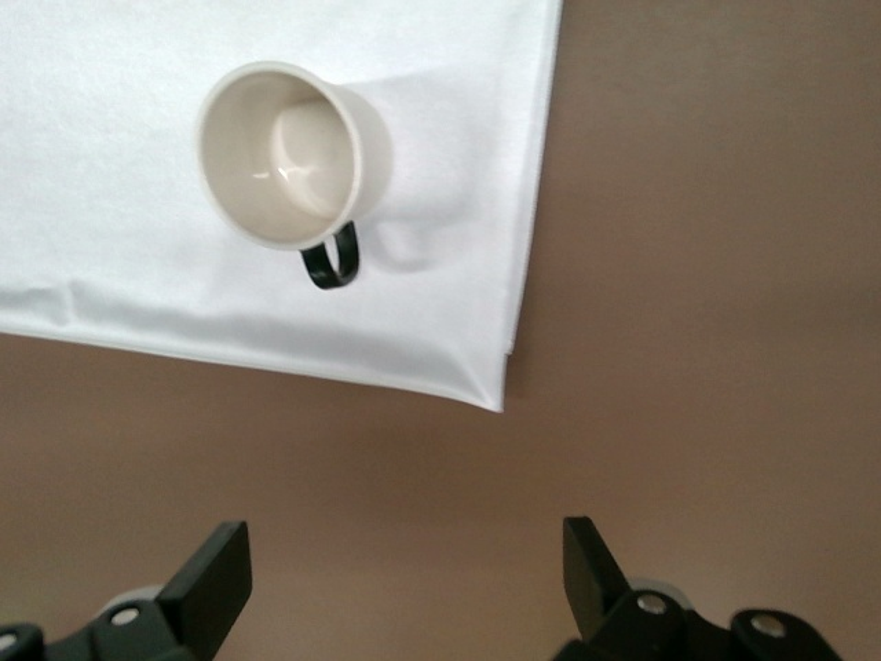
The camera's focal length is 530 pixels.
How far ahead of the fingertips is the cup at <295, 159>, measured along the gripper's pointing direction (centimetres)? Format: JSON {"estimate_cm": 22.3}
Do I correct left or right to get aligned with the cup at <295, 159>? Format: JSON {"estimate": "left"}
